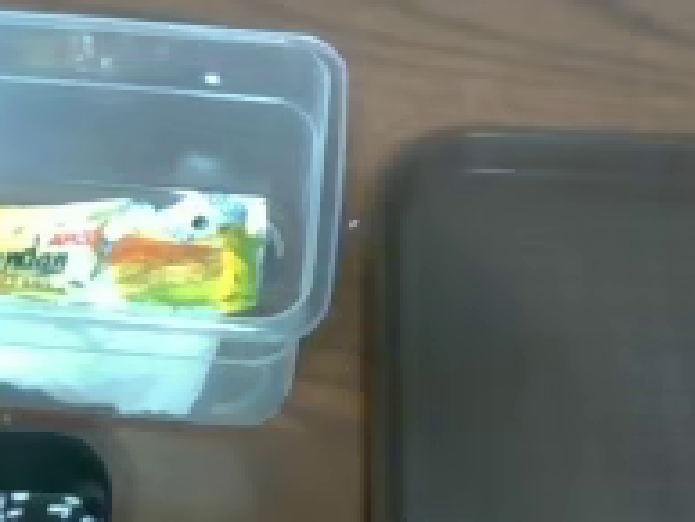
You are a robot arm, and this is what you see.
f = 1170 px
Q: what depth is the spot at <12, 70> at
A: ~46.9 centimetres
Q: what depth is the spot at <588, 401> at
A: ~48.9 centimetres
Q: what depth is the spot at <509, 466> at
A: ~47.1 centimetres
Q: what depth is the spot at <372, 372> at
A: ~48.4 centimetres
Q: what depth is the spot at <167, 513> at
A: ~44.8 centimetres
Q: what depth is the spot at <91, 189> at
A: ~51.9 centimetres
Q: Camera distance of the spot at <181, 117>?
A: ~48.2 centimetres
